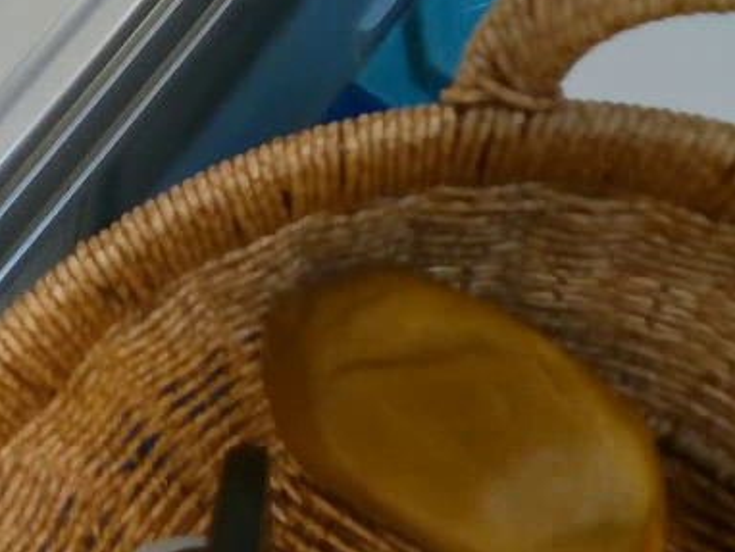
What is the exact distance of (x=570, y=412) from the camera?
22.1 cm

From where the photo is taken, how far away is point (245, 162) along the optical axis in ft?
0.740

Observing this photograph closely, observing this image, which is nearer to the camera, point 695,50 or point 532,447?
point 532,447

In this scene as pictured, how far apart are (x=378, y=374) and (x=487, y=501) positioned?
0.102 feet

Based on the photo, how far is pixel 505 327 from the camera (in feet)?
0.746

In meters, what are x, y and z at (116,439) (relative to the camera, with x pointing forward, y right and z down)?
(0.258, -0.056, 0.037)

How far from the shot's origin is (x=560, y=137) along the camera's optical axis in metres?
0.225

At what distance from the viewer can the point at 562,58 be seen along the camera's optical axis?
212 mm

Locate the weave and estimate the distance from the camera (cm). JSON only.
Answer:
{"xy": [74, 374], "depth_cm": 23.5}

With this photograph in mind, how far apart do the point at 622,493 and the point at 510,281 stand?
6.5 centimetres

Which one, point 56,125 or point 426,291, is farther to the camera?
point 56,125

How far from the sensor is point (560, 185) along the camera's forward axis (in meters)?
0.240

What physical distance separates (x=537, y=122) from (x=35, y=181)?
0.628 feet

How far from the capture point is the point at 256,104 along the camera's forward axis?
622mm

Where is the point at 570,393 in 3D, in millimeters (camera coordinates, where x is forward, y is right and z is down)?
(222, 38, 22)

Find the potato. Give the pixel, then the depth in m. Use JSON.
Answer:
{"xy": [460, 443], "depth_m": 0.220}

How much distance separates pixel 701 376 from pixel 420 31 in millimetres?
350

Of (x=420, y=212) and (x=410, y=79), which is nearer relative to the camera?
(x=420, y=212)

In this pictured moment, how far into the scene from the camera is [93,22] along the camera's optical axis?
1.187 feet
